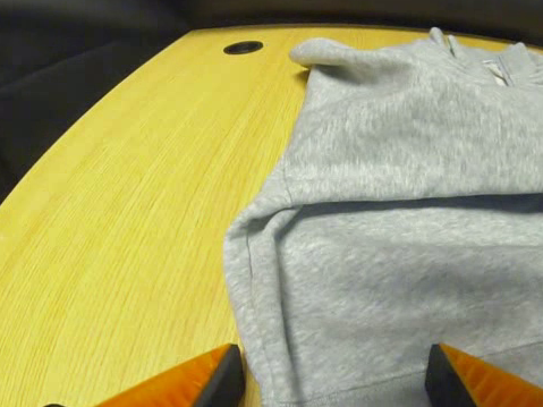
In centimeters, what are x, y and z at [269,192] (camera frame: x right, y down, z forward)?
(-0.1, -0.7, 19.6)

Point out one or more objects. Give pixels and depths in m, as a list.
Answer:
- yellow wooden table [90, 246]: 0.204 m
- garment [475, 246]: 0.157 m

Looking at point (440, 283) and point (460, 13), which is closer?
point (440, 283)

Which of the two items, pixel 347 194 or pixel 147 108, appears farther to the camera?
pixel 147 108

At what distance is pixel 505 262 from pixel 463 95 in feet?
0.364

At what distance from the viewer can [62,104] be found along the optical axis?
0.528m

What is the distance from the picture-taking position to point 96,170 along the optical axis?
0.854ft

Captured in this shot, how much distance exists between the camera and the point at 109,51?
0.499 m

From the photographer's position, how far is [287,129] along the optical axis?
272 millimetres

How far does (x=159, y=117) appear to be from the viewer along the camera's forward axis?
1.019 feet

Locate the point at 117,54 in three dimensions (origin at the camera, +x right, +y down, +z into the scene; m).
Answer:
(-0.261, -0.267, 0.508)

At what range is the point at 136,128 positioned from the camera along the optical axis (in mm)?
301

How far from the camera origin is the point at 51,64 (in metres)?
0.475

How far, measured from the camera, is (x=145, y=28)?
0.496 metres

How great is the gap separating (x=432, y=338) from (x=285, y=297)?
68 mm

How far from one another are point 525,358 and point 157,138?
0.963ft

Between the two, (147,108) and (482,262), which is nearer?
(482,262)

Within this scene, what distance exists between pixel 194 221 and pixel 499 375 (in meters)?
0.177
